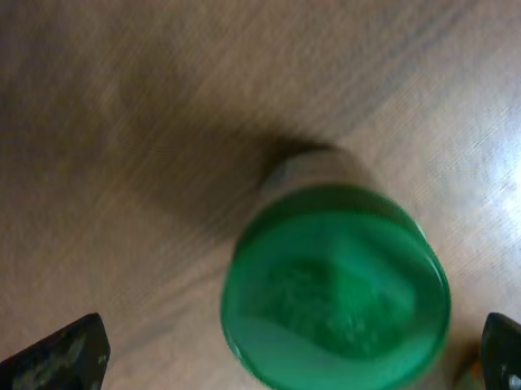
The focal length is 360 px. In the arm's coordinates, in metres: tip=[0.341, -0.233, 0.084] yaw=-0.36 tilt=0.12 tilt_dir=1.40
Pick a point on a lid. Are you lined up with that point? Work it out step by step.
Lid: pixel (333, 293)
Where the gripper would land: (298, 320)
Offset right in the picture ≈ 0.009 m
Offset up in the picture ≈ 0.009 m
Picture right, in the arm's axes = (cos(yaw), sin(yaw)) = (cos(-0.36), sin(-0.36)) = (0.936, -0.352)
Picture up, in the arm's axes = (-sin(yaw), cos(yaw)) = (0.352, 0.936)
Move = offset right × picture right + offset up × picture up = 0.009 × (0.936, -0.352) + 0.009 × (0.352, 0.936) = (0.012, 0.005) m
Target = tip + move = (0.341, -0.233) + (0.012, 0.005) = (0.353, -0.228) m
Distance to move = √(0.012² + 0.005²) = 0.013 m
Lined up (within 0.02 m)? 0.013 < 0.02, so yes
